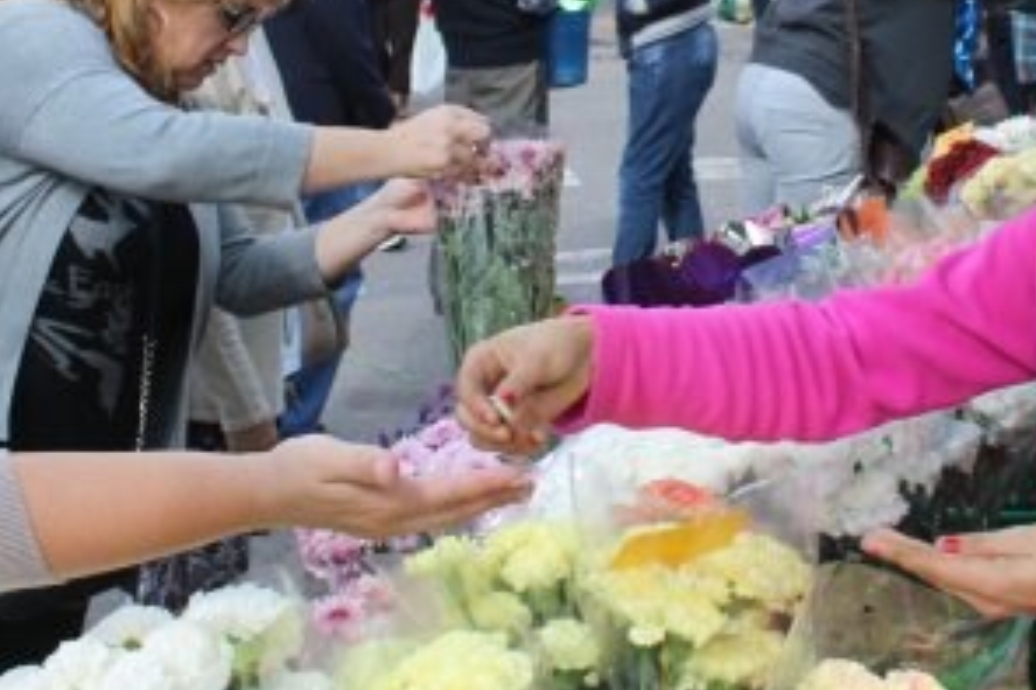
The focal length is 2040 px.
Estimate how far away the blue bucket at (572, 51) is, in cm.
762.9
